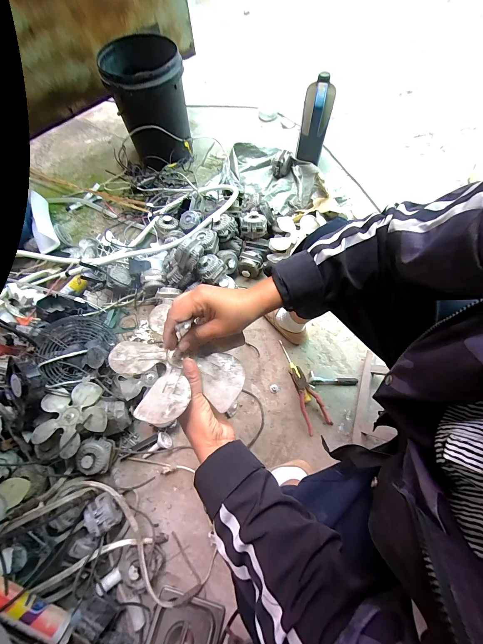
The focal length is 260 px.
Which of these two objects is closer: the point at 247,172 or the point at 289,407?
the point at 289,407

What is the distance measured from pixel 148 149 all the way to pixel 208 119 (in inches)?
19.00

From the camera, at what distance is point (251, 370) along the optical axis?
2.700ft

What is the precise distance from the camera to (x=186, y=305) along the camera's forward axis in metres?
0.317

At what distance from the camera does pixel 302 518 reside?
287 millimetres

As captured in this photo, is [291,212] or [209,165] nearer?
[291,212]

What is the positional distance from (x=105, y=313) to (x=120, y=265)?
0.645ft

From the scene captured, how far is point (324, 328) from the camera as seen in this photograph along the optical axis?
2.861ft

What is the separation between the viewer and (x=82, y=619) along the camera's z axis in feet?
1.838

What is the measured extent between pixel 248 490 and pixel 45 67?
4.957 feet

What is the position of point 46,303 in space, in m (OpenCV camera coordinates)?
(-0.588, -0.057, 0.776)

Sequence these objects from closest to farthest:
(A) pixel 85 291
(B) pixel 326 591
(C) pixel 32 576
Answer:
(B) pixel 326 591, (C) pixel 32 576, (A) pixel 85 291

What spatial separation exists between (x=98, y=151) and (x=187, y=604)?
1694 mm

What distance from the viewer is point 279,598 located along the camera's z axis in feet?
0.772

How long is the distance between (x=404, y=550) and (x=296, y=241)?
2.676 ft

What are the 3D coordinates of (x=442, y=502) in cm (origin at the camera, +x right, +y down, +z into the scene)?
(16.6, 14.9, 21.2)

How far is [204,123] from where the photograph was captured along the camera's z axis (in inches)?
53.05

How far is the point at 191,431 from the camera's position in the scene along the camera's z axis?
326 millimetres

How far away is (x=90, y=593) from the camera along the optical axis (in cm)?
59.7

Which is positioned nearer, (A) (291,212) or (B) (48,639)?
(B) (48,639)

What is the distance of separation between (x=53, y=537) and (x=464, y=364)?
0.881 m

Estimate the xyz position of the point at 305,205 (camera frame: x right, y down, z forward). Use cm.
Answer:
(25.4, -46.1, 102.2)

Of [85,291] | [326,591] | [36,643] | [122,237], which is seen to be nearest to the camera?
[326,591]
